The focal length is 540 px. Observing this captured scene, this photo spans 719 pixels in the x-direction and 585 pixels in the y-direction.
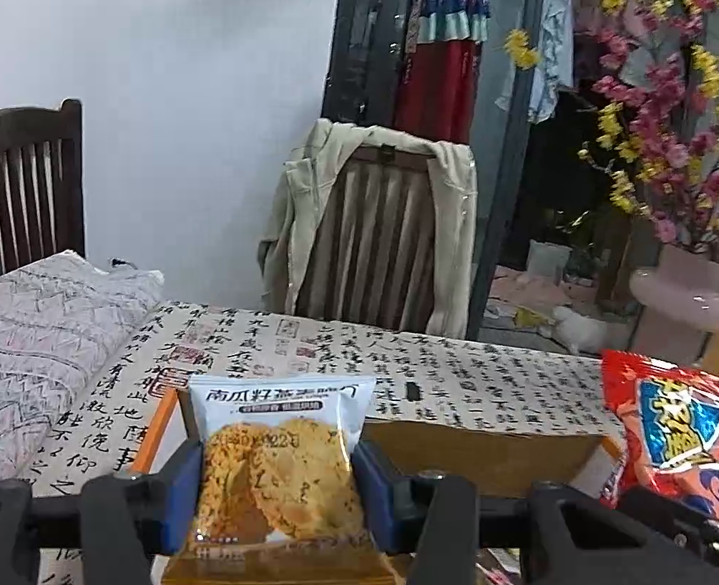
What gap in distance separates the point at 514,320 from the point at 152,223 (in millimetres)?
2181

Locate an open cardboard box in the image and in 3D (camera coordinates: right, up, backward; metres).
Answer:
(477, 454), at (0.087, -0.115, -0.368)

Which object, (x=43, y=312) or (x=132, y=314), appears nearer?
(x=43, y=312)

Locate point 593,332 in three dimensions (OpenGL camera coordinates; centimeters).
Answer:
(138.0, -21.7, -292.3)

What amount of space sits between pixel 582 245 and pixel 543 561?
13.020ft

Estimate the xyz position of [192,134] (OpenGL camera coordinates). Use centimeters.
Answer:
(-56.2, 55.1, -173.0)

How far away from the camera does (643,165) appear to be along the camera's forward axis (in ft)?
1.867

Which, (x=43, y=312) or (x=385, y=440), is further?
(x=43, y=312)

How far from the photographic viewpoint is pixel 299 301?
4.747 ft

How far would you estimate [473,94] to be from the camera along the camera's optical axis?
57.67 inches

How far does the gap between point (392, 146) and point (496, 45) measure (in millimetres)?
1104

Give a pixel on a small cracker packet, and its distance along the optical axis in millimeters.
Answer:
(282, 475), 131 millimeters

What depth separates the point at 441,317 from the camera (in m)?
1.463

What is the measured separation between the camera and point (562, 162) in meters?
3.165

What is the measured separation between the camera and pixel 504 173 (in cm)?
210.6

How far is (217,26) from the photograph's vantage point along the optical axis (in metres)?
1.640

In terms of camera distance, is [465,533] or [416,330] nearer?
[465,533]

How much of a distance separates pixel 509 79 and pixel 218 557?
2411 mm

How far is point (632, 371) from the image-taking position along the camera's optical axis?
0.226 metres
